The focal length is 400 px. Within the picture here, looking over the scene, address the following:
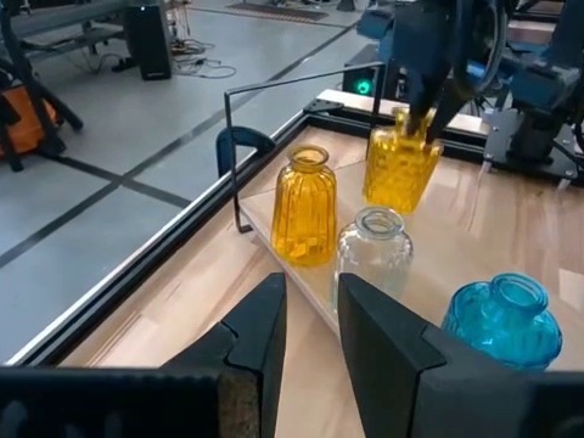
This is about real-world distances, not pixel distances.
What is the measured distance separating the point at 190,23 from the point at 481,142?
4.896 meters

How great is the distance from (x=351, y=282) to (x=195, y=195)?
6.548 ft

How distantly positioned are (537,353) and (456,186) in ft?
1.306

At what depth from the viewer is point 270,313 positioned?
0.078 meters

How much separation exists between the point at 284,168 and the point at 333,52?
12.908 feet

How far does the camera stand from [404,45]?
29.6 centimetres

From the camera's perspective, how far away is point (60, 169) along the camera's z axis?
7.169ft

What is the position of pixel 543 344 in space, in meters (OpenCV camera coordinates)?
(0.143, 0.072, 0.225)

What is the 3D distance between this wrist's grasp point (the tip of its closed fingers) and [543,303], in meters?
0.178

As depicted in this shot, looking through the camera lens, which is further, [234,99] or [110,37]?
[110,37]

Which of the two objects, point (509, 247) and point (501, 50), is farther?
point (509, 247)

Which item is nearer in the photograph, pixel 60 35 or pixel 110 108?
pixel 110 108

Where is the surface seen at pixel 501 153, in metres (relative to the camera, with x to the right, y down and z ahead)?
(0.323, -0.100, 0.615)

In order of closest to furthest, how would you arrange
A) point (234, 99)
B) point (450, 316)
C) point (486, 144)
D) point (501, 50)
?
point (450, 316) → point (501, 50) → point (486, 144) → point (234, 99)

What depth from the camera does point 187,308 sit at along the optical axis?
40.5cm

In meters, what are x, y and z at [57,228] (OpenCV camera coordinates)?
(-1.087, 0.042, 1.787)

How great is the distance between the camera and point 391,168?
15.15 inches

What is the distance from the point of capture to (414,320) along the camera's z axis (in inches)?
3.03

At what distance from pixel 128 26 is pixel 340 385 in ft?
11.950

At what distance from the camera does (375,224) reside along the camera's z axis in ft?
0.985

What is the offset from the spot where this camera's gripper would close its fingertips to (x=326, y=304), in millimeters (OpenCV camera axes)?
(24, 57, 245)

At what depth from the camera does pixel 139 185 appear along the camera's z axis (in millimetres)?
2083

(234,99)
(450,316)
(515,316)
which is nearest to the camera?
(515,316)

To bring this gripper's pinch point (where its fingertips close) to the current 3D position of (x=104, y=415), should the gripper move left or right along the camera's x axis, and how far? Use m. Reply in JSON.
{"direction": "left", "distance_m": 0.024}

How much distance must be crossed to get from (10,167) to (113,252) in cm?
108.4

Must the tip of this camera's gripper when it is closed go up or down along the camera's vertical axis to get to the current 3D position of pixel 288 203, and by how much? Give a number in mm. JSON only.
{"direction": "up", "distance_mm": 34}

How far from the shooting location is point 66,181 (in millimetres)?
2087
